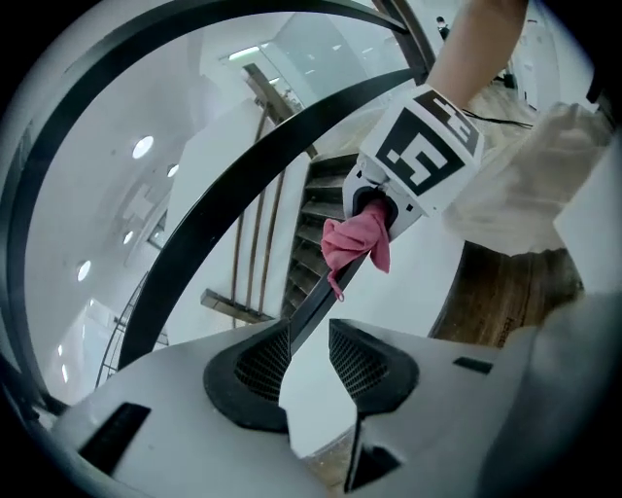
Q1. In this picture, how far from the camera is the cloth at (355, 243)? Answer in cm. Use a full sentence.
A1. Seen from the camera, the cloth at (355, 243) lies at a depth of 19.7 centimeters.

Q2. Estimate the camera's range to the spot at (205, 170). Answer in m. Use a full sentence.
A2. In this image, the depth of the spot at (205, 170) is roughly 1.126 meters.

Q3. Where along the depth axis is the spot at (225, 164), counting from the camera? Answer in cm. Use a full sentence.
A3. Measured from the camera, the spot at (225, 164) is 121.7 centimeters away.

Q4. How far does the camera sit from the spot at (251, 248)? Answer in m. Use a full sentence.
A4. The spot at (251, 248) is at a depth of 1.644 meters.

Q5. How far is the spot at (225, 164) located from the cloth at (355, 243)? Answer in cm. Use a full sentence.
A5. The distance from the spot at (225, 164) to the cloth at (355, 243) is 160.6 centimeters.

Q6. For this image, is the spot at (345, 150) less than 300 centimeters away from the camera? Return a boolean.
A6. True

